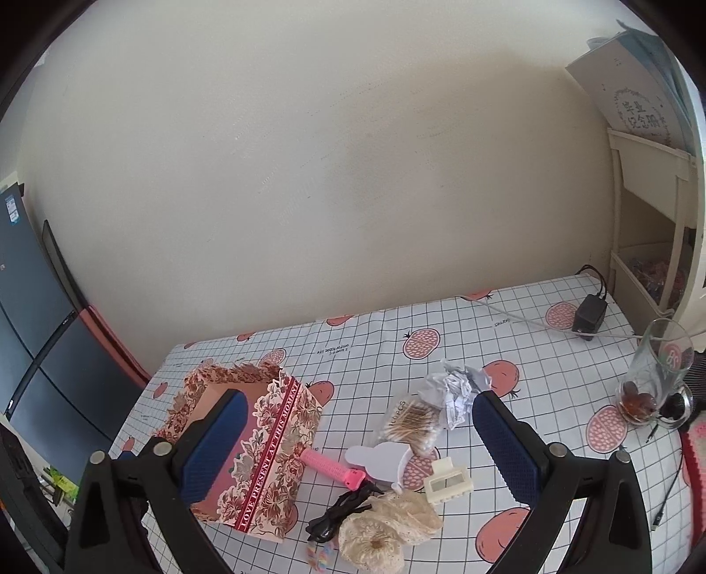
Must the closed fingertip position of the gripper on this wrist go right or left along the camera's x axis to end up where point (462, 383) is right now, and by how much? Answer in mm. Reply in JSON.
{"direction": "right", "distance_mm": 115}

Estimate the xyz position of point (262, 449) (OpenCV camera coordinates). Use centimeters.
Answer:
(-11.2, 16.1, 27.6)

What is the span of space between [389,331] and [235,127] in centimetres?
51.9

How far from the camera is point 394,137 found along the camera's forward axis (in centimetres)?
39.5

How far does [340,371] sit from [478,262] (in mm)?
347

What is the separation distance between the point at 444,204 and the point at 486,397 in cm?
44.1

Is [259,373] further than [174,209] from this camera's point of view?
No

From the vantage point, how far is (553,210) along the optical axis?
399mm

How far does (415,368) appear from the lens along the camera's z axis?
0.410 m

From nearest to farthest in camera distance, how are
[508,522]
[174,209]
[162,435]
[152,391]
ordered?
[508,522] → [162,435] → [174,209] → [152,391]

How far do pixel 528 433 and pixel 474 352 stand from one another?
344mm

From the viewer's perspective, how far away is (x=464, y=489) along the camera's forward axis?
22.0 cm

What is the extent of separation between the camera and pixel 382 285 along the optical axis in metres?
0.597

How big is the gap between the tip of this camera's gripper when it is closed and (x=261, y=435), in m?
0.222

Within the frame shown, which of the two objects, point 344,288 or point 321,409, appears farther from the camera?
point 344,288

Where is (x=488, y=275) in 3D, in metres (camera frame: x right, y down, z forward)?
(0.276, -0.077, 0.523)

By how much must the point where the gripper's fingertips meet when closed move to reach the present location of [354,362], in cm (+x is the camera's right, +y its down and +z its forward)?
(-0.7, 5.2, 34.5)

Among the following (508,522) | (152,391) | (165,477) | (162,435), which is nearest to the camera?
(165,477)

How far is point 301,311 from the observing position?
694 millimetres

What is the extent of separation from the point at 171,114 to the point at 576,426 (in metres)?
0.936

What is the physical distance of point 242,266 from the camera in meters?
0.640

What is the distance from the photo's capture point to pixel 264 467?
26.7 centimetres

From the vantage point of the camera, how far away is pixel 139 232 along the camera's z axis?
0.632 metres

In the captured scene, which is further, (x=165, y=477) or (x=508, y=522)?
(x=508, y=522)

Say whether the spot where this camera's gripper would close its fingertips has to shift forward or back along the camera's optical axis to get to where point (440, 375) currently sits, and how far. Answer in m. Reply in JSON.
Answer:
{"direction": "forward", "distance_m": 0.169}

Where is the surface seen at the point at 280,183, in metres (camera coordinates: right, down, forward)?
(-0.154, -0.257, 0.486)

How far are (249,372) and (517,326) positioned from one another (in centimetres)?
43.6
